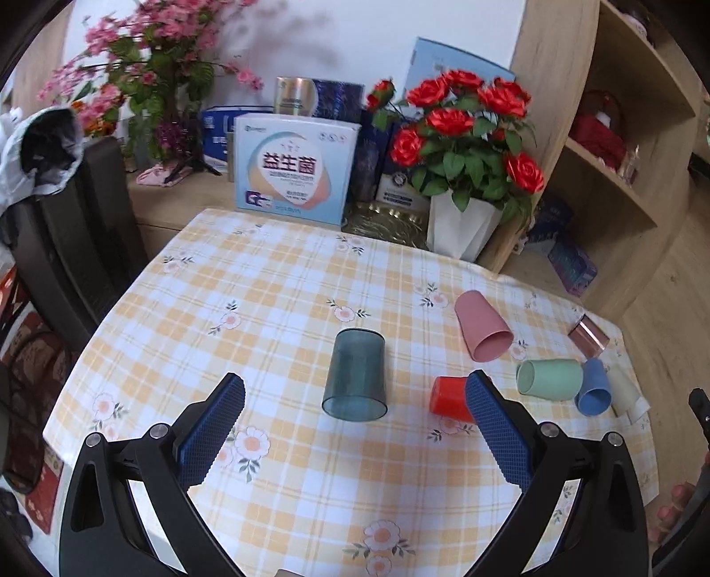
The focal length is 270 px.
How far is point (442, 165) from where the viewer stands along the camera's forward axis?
0.39 metres

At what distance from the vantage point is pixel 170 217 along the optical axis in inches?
22.25

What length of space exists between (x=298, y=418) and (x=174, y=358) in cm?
18.2

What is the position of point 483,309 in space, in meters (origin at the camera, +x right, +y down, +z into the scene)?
(0.199, 0.022, 0.384)

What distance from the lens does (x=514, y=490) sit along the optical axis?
0.24 meters

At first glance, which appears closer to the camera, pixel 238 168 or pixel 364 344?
pixel 364 344

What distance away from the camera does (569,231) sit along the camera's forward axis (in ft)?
2.36

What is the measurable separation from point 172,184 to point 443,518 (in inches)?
39.91

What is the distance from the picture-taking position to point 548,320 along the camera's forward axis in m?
0.50

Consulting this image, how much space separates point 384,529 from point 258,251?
46.8 cm

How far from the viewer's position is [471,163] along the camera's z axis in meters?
0.34

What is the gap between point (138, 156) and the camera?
28.17 inches

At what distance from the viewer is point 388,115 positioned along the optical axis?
423 mm

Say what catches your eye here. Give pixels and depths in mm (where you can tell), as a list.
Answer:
- dark teal cup (355, 375): 268 mm
- green cup (550, 380): 315 mm
- blue cup (593, 393)
- light blue box (295, 171): 544 mm
- checked tablecloth (275, 311): 386 mm
- beige cup (624, 391)

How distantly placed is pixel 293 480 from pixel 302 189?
55.1 centimetres

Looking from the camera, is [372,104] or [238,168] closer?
[372,104]

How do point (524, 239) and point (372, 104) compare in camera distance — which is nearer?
point (372, 104)

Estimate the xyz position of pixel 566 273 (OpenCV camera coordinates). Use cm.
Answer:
(67.1, -6.7, 66.7)
